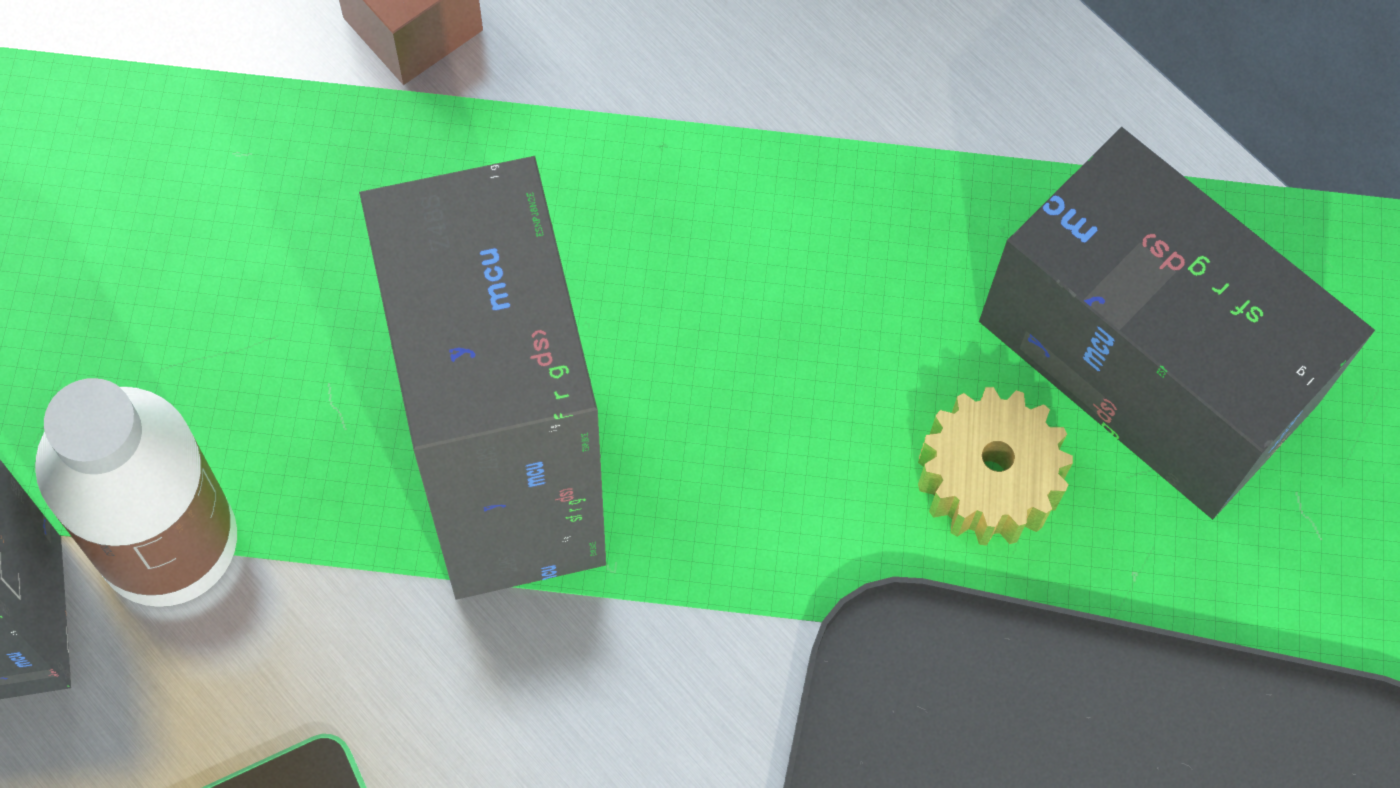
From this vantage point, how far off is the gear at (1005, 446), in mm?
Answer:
Approximately 862 mm.
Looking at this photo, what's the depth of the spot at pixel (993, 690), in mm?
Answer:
Approximately 843 mm.
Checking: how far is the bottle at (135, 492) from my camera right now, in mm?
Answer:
Approximately 761 mm.
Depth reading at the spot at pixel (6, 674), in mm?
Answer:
Approximately 809 mm.
